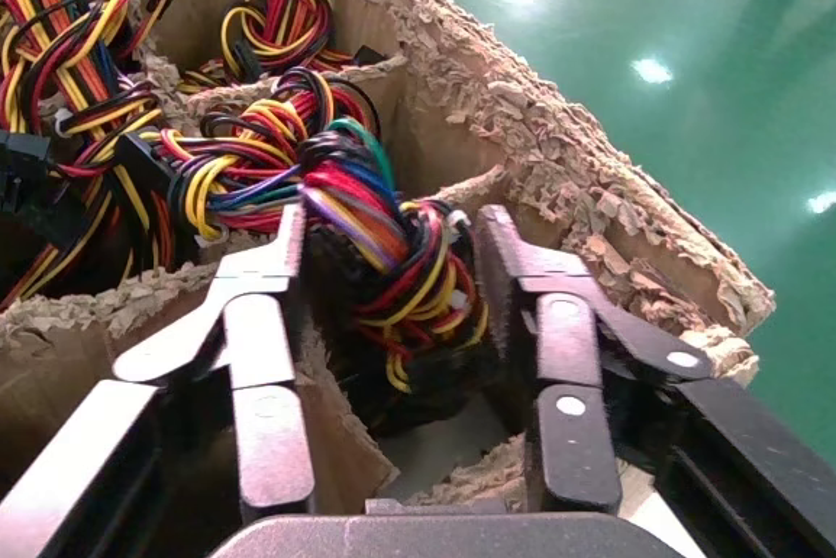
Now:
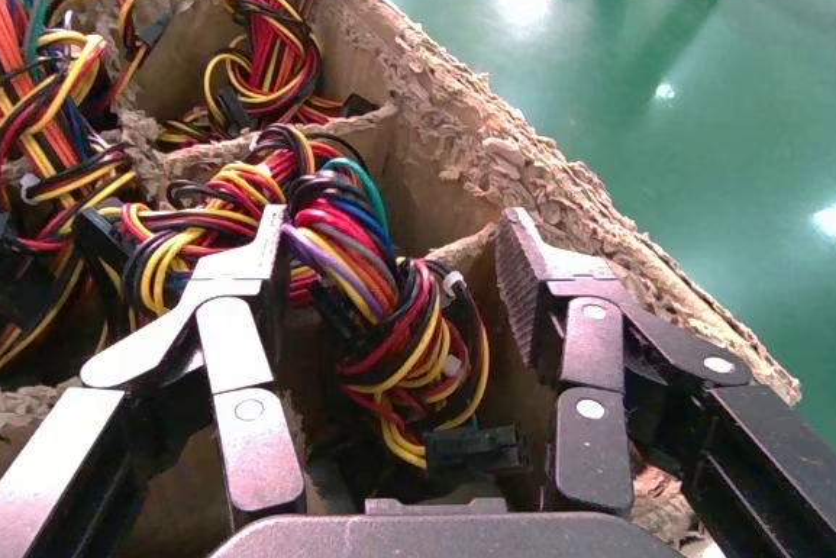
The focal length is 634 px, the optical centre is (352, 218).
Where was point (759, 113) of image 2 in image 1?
[755, 96]
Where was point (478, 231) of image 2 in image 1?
[485, 172]
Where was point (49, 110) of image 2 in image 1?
[85, 46]
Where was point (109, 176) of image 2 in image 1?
[138, 111]
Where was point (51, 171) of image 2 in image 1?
[84, 105]
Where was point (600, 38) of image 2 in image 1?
[599, 19]
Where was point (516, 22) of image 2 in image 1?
[516, 2]
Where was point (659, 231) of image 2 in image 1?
hidden
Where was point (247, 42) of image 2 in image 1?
out of view
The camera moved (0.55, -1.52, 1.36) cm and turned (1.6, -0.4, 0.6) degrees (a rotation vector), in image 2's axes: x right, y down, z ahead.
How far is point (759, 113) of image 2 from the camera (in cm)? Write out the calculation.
Same point in image 1: (755, 96)
Lens distortion: small
Without the rotation = (755, 96) rotated by (-1.6, 0.4, -0.6) degrees = (758, 110)
Shift in y = 110 - 113 = -3 px, too small to triangulate
Estimated depth ≈ 179.9 cm
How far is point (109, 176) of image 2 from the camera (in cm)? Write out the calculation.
Same point in image 1: (138, 111)
Lens distortion: small
Without the rotation = (138, 111) rotated by (-1.6, 0.4, -0.6) degrees = (143, 132)
Shift in y = 132 - 176 = -44 px
Pixels from centre = 132 - 218 = -86 px
Depth = (focal length × move down - pixels from centre × move ahead) / shift = (634 × (-1.52) - (-86) × 1.36) / (-44) = (-963.68 - (-116.96)) / (-44) = -846.72 / (-44) = 19.2 cm
